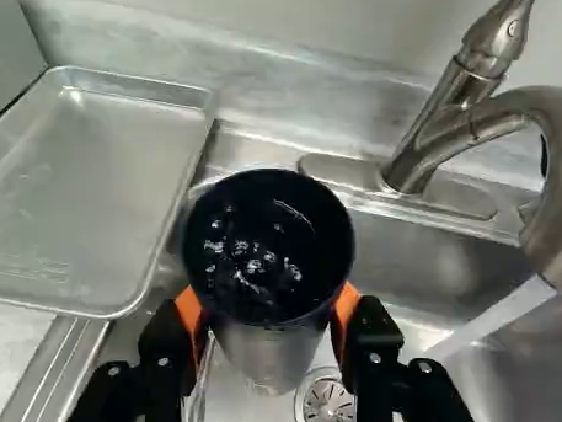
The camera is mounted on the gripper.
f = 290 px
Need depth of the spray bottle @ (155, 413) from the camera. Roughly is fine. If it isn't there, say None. None
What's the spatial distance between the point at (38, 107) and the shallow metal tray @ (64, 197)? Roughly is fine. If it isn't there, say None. 149 mm
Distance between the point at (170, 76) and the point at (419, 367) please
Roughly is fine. 429 mm
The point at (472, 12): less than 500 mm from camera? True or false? true
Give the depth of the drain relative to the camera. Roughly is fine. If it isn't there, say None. 415 mm
